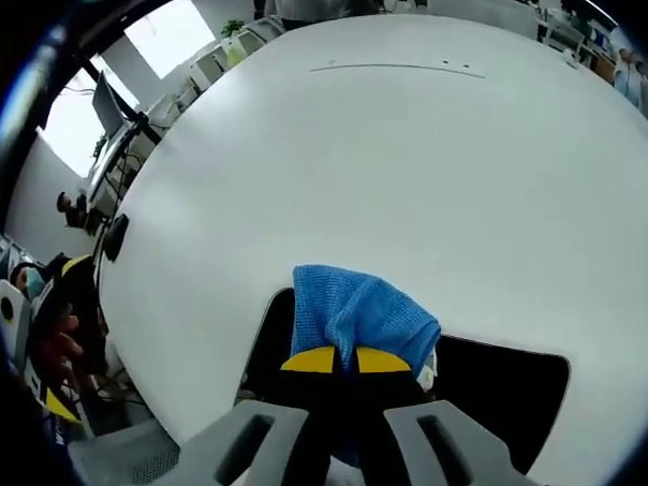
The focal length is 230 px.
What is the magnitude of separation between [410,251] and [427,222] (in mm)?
26

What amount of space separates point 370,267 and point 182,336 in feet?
0.62

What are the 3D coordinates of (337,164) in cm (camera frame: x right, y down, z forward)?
(1.2, -7.2, 19.9)

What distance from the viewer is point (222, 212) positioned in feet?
0.73

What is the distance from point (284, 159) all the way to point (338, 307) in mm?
173

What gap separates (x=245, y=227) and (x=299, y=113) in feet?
0.56

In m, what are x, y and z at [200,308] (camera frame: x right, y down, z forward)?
(-0.118, 0.061, 0.185)

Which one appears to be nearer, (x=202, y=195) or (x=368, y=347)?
(x=368, y=347)

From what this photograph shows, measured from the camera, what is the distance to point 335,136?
0.712 feet

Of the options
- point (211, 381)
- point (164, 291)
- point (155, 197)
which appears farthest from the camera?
point (155, 197)

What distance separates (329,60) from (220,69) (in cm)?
485.6

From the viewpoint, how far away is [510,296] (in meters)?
0.11

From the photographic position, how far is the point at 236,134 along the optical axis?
0.29m

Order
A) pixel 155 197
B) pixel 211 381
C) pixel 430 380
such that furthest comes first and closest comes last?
pixel 155 197 > pixel 211 381 > pixel 430 380

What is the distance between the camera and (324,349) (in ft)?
0.34

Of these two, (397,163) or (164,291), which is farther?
(164,291)

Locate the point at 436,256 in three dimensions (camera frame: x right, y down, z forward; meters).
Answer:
(0.076, 0.009, 0.139)

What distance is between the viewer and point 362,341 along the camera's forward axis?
4.21 inches

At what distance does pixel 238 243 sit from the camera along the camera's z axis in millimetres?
198

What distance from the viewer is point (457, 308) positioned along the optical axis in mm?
121

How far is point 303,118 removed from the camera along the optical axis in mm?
251

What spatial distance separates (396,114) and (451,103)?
7.3cm

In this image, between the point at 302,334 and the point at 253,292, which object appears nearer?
the point at 302,334
